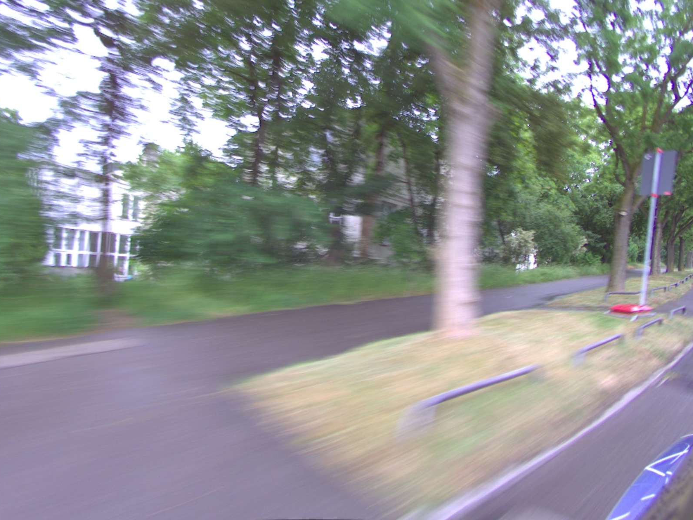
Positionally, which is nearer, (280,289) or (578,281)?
(280,289)

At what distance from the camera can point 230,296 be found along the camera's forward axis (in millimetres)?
8804

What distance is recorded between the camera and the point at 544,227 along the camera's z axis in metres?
27.6

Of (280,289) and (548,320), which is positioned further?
(280,289)

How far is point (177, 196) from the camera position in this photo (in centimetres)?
948

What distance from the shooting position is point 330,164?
38.9 ft

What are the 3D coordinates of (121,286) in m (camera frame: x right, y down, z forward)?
(-4.08, 0.47, 7.51)

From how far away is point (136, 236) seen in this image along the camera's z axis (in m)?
10.9

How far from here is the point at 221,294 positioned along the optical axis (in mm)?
8913

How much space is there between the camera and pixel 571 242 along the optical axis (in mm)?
27158

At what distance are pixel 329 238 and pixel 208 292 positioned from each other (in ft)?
9.44

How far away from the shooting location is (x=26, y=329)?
5409mm

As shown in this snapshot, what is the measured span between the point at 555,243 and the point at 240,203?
23.7 m

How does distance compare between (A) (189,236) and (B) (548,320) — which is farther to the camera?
(A) (189,236)

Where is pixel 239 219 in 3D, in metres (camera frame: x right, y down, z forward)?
(-2.36, -0.86, 9.29)

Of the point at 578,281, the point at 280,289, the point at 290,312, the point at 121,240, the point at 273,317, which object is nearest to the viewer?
the point at 273,317

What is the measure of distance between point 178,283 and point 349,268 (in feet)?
16.2

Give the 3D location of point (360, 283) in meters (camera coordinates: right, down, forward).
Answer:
(0.35, 0.58, 11.20)

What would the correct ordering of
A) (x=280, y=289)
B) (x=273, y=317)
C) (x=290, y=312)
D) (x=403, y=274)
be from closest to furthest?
(x=273, y=317) < (x=290, y=312) < (x=280, y=289) < (x=403, y=274)

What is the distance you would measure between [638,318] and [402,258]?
6652 millimetres

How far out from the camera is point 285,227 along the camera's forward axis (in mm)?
8859

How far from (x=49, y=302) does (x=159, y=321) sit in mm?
1560

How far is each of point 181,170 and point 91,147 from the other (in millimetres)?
5018
